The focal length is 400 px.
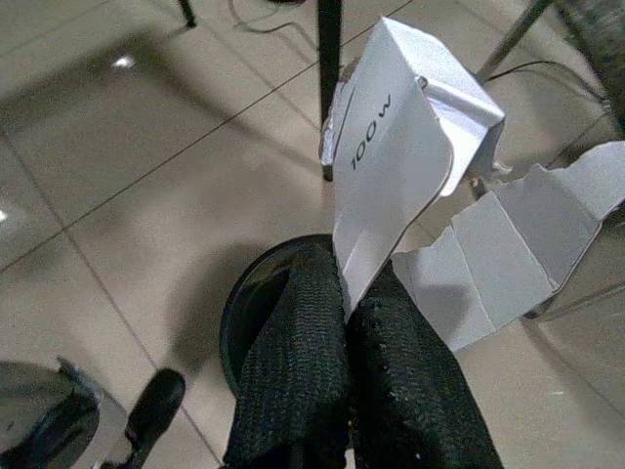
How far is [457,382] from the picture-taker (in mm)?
60

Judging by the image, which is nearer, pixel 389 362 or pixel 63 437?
pixel 389 362

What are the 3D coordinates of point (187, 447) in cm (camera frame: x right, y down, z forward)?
(-19.6, 34.4, 62.3)

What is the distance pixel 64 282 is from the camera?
0.728 meters

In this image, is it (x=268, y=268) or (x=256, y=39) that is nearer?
(x=268, y=268)

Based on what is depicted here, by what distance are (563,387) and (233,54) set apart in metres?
0.925

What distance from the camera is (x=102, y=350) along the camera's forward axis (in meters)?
0.680

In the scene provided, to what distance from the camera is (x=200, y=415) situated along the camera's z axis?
0.638m

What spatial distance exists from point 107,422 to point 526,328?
2.056 feet

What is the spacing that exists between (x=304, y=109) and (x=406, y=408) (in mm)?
846

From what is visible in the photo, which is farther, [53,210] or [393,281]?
[53,210]

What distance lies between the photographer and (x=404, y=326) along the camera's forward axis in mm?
64

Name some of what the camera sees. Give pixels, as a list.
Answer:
- torn white carton [390, 166]

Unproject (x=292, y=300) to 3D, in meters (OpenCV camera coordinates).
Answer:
(-0.003, 0.012, 0.068)

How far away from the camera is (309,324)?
0.062 metres

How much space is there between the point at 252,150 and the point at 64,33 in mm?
606

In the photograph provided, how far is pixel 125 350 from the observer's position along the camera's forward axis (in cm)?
67.9

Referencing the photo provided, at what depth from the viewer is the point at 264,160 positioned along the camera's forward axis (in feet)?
2.674
